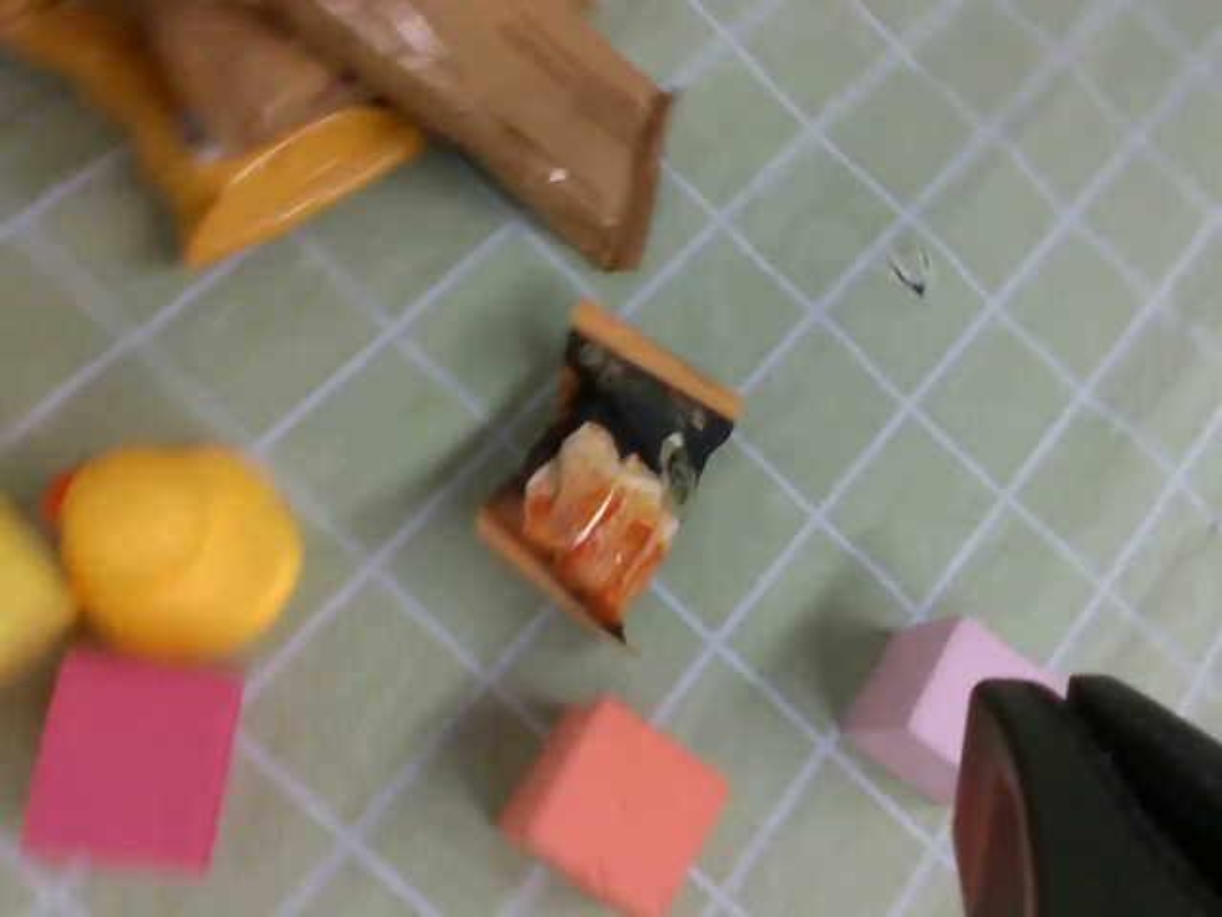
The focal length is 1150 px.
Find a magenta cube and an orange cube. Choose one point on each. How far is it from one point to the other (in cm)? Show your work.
Magenta cube: at (132, 755), depth ≈ 24.0 cm
Orange cube: at (615, 809), depth ≈ 26.3 cm
Difference in the image plane ≈ 10.2 cm
Depth difference = 26.3 − 24.0 = 2.3 cm
Distance = √(difference in the image plane² + depth difference²) = √(10.2² + 2.3²) = 10.5 cm
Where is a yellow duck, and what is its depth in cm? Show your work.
Pixel: (178, 551)
Edge pixels: (60, 552), (300, 552)
Span in pixels = 300 − 60 = 240 px
Physical span ≈ 5.2 cm
Depth = focal length × physical span / span in pixels = 1150 × 5.2 / 240 = 24.9 cm
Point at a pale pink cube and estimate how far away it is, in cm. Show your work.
Pixel: (917, 698)
Edge pixels: (895, 776), (993, 635)
Span in pixels = √((993 − 895)² + (776 − 635)²) = 172 px
Physical span ≈ 4.9 cm
Depth = focal length × physical span / span in pixels = 1150 × 4.9 / 172 = 32.8 cm
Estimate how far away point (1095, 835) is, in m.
0.082
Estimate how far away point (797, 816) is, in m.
0.315
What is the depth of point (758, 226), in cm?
37.2
